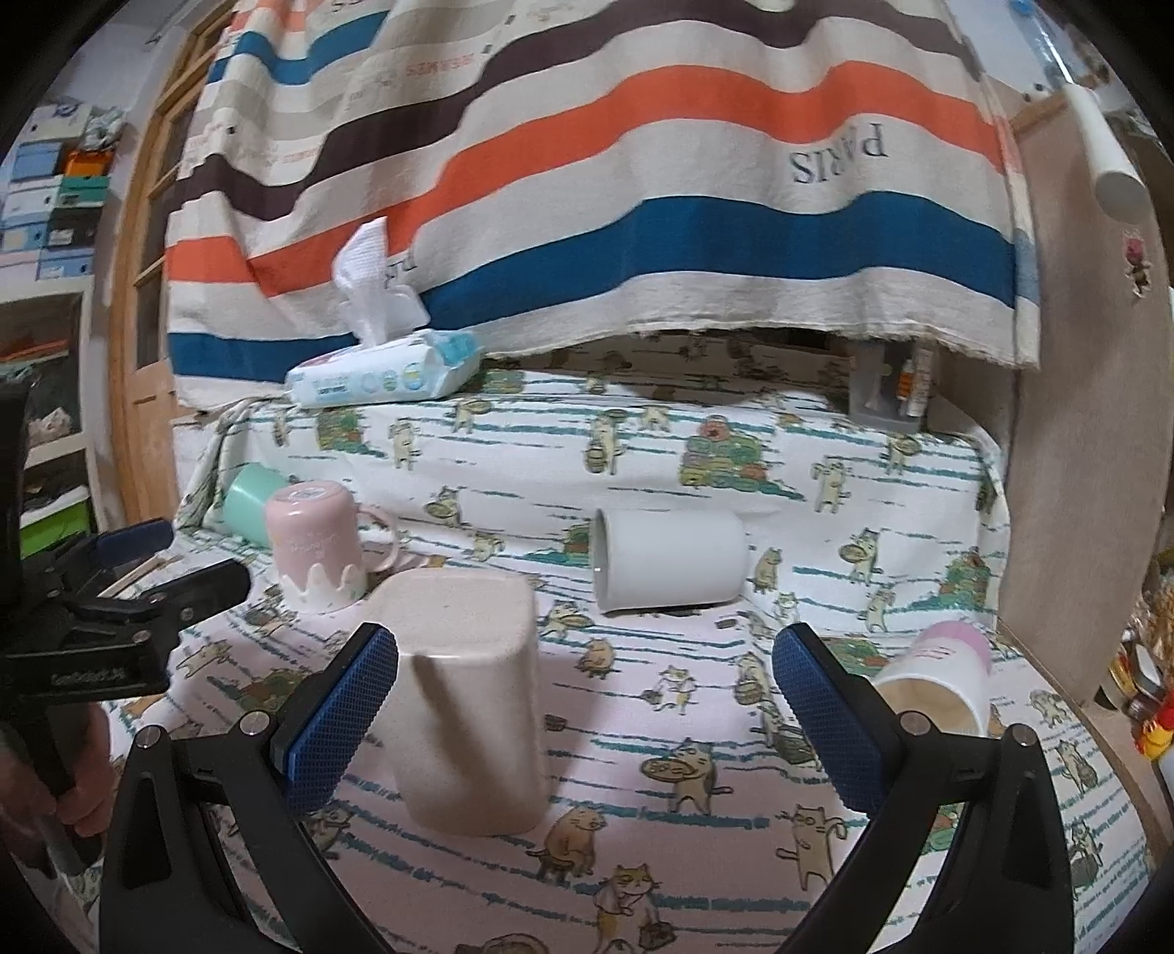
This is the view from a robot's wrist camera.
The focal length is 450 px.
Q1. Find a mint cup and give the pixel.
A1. column 250, row 496

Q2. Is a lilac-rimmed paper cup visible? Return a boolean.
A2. true

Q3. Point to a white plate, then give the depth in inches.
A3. can't see any white plate

